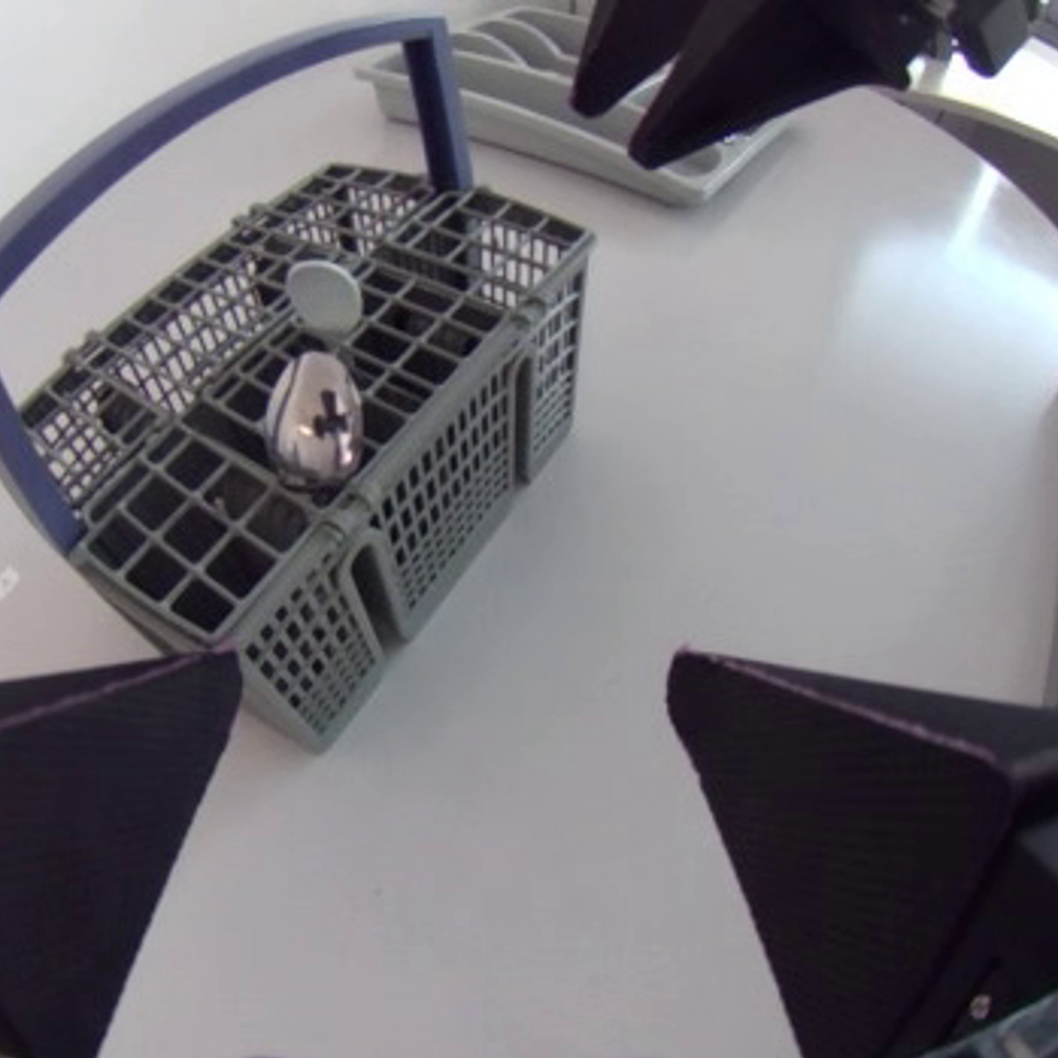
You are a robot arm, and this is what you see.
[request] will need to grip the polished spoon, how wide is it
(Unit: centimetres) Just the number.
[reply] 2.8
